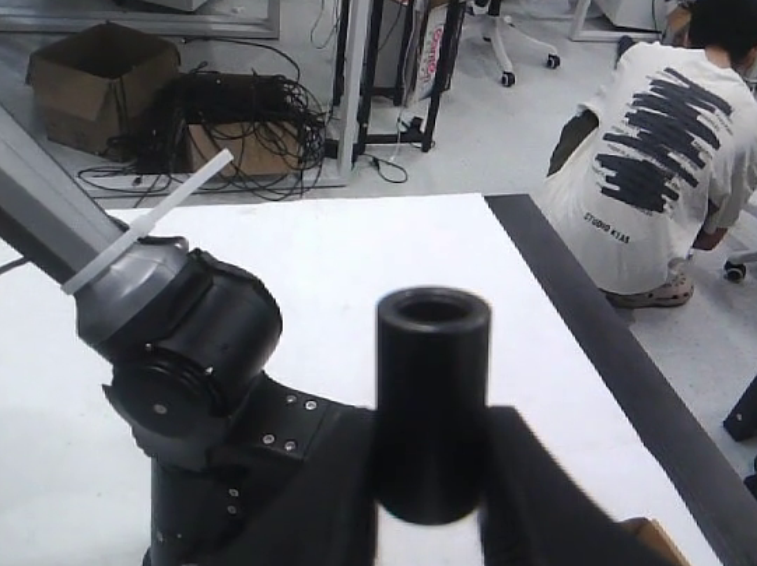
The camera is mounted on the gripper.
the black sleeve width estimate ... 17 mm
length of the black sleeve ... 37 mm
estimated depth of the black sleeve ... 101 mm
